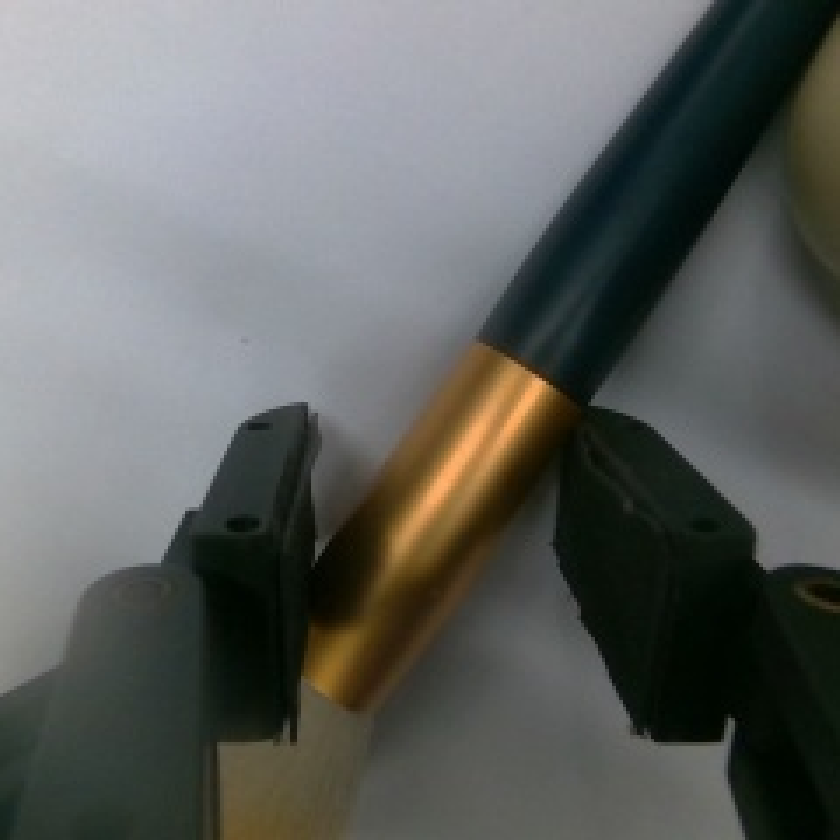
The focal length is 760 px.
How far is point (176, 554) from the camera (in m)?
0.08
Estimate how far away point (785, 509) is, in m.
0.11
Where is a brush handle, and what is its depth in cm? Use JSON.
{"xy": [614, 243], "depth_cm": 9.1}
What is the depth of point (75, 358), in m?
0.11
